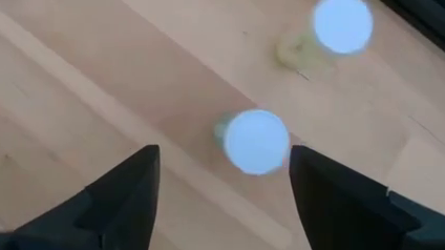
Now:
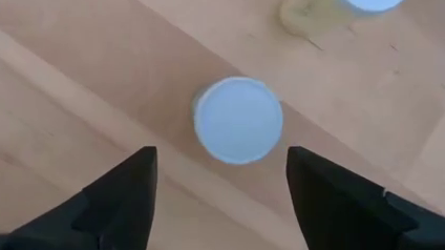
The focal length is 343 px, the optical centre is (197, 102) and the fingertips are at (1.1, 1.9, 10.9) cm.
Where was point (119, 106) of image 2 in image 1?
[146, 119]
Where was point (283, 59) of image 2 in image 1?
[280, 87]
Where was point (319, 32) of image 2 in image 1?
[307, 66]
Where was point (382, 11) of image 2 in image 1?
[349, 53]
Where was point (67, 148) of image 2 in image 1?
[100, 150]
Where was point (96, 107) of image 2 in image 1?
[126, 119]
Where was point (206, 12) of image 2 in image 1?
[218, 46]
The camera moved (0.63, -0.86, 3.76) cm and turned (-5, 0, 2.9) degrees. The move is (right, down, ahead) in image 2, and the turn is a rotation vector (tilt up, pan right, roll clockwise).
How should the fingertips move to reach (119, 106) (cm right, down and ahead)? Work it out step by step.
In image 1: (146, 119)
Lens distortion: small
Corrected for the turn = (146, 119) rotated by (5, 0, -2.9) degrees = (146, 92)
Shift in x = 146 - 119 = 27 px
Pixels from centre = 146 - 197 = -51 px
Depth = (focal length * move right - pixels from centre * move ahead) / shift = (343 * 0.63 - (-51) * 3.76) / 27 = (216.09 - (-191.76)) / 27 = 407.85 / 27 = 15.1 cm
Right of the camera = (x - centre x) * depth / focal length = (119 - 197) * 15.1 / 343 = -3.4 cm
Down from the camera = (y - centre y) * depth / focal length = (106 - 102) * 15.1 / 343 = 0.2 cm
From the fingertips = (right, down, depth) - fingertips = (-3.4, 0.2, 15.1) - (1.1, 1.9, 10.9) = (-4.5, -1.7, 4.2) cm
If I closed now, would that point be between the fingertips? no
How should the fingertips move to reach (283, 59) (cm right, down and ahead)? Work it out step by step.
In image 1: (280, 87)
Lens distortion: small
Corrected for the turn = (280, 87) rotated by (5, 0, -2.9) degrees = (279, 53)
Shift in y = 53 - 59 = -6 px, too small to triangulate
Depth by eye: about 16.1 cm
Right of the camera = (x - centre x) * depth / focal length = (283 - 197) * 16.1 / 343 = 4.0 cm
Down from the camera = (y - centre y) * depth / focal length = (59 - 102) * 16.1 / 343 = -2.0 cm
From the fingertips = (right, down, depth) - fingertips = (4.0, -2.0, 16.1) - (1.1, 1.9, 10.9) = (2.9, -3.9, 5.2) cm
If I closed now, would that point be between the fingertips? no
